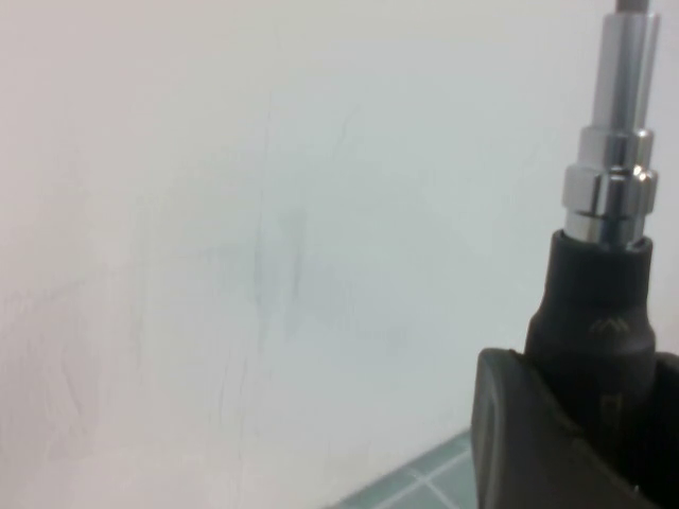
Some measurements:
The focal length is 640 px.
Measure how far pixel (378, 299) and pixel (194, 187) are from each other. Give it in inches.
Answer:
My estimate is 4.5 in.
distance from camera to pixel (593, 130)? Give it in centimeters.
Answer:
About 10.3 cm.
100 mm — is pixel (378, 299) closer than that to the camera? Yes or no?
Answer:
no
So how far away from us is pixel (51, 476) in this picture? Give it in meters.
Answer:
Depth: 0.210 m.
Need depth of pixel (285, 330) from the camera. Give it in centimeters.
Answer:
Close to 25.8 cm.
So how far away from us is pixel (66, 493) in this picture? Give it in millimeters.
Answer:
Estimated at 216 mm.
